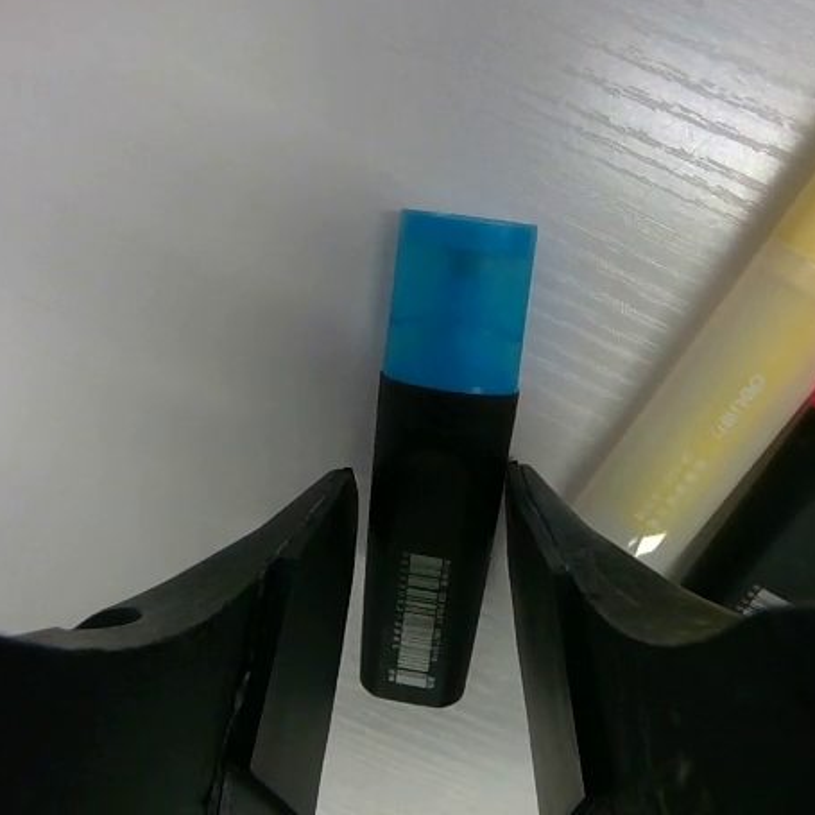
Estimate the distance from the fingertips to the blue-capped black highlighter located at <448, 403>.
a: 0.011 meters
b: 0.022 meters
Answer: b: 0.022 meters
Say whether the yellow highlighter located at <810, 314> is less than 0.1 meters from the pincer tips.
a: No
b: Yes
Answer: b: Yes
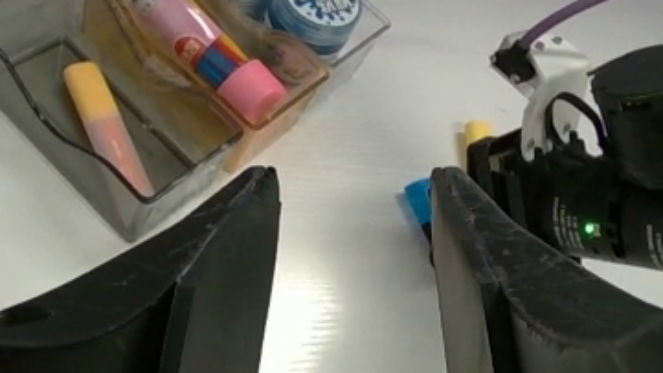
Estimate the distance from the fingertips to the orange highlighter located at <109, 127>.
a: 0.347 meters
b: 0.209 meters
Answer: a: 0.347 meters
